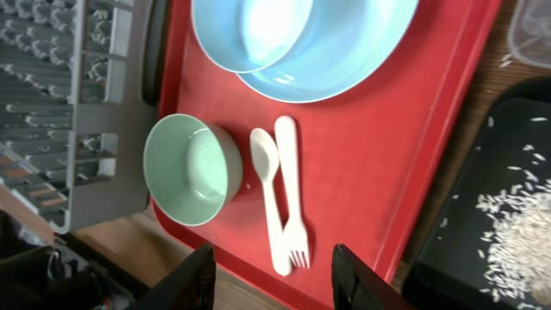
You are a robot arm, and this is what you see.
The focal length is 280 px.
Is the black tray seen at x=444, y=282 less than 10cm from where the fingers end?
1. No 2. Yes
1
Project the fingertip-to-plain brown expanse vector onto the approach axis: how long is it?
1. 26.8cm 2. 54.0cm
1
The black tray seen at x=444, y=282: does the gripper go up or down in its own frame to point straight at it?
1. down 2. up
1
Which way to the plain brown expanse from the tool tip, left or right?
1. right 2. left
2
